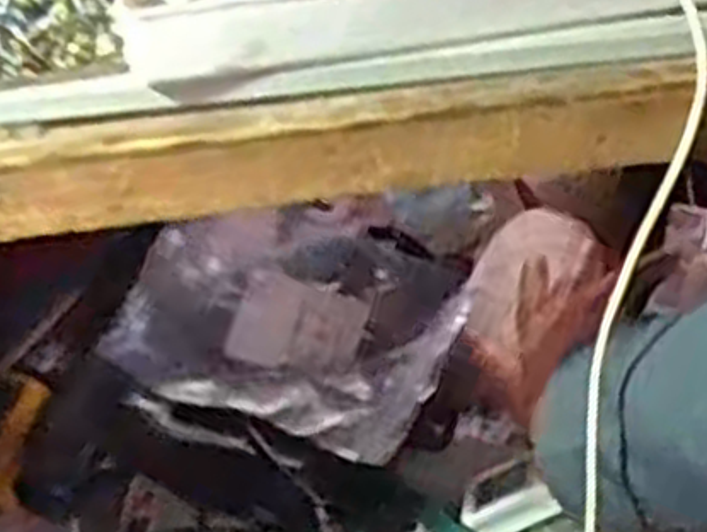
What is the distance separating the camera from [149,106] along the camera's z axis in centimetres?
44.6

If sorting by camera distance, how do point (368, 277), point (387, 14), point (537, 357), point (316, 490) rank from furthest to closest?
1. point (368, 277)
2. point (316, 490)
3. point (537, 357)
4. point (387, 14)

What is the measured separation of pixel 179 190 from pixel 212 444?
1.118 ft

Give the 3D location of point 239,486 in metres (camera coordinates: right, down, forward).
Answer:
(-0.067, 0.130, 0.750)

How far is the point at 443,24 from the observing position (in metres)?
0.436

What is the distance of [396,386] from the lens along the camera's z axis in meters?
0.764

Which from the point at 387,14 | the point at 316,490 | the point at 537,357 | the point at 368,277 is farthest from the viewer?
the point at 368,277

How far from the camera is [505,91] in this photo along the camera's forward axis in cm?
43.8

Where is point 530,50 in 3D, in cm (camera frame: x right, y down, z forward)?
(6.2, -7.5, 43.4)

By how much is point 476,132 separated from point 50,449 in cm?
43.2

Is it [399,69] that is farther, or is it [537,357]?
[537,357]

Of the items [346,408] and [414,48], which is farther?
[346,408]

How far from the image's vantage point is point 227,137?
43.7cm

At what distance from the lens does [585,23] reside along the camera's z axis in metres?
0.435

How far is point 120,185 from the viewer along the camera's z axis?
1.455ft

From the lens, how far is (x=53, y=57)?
47.5cm

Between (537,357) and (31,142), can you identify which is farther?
(537,357)

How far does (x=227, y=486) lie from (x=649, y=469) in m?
0.322

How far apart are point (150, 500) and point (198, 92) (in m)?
0.391

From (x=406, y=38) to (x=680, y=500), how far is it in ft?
0.686

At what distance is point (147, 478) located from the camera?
773 mm

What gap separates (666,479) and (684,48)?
0.172 m

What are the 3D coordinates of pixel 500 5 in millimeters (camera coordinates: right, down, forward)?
(51, -90, 434)
